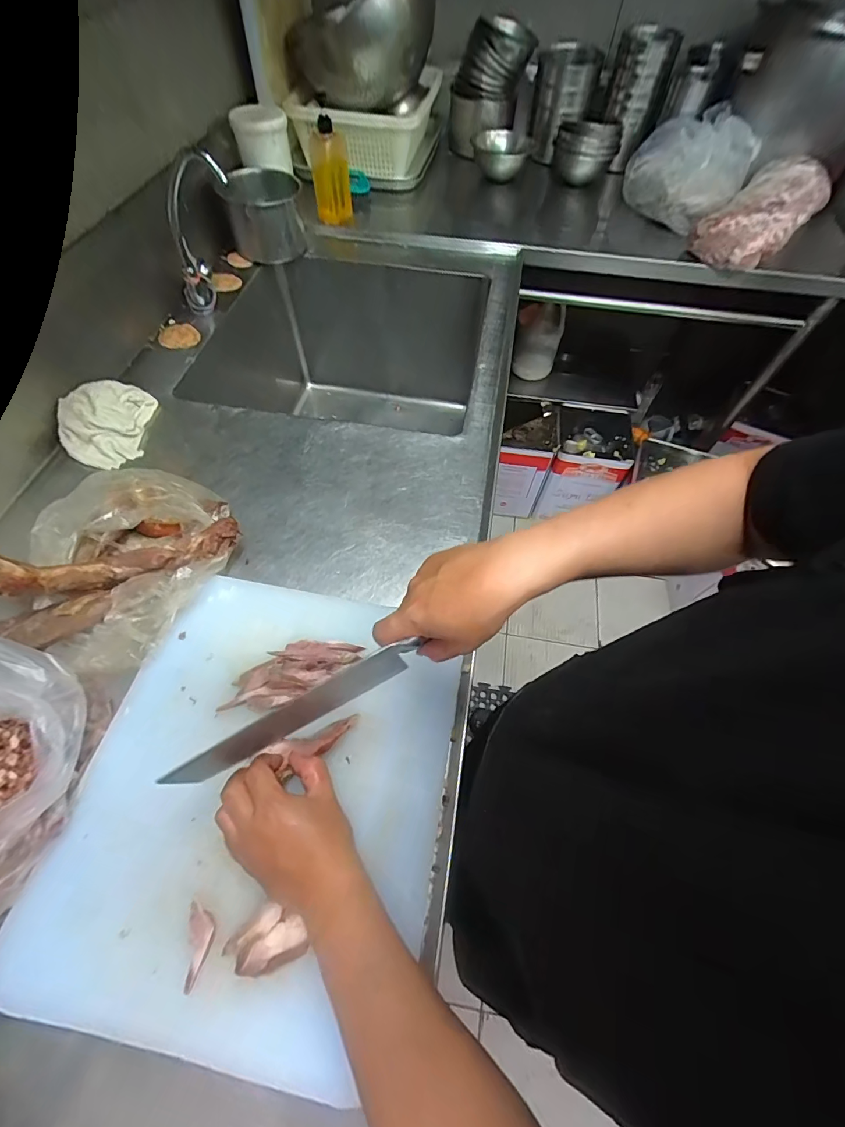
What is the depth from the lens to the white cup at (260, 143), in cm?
96.9
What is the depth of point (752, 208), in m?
0.910
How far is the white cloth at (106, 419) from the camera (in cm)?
67.1
